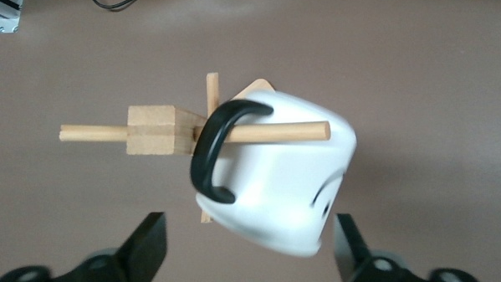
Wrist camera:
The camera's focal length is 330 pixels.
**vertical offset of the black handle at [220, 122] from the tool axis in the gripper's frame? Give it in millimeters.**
Up: 55 mm

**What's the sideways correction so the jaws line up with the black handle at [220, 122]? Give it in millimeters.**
Left: 17 mm

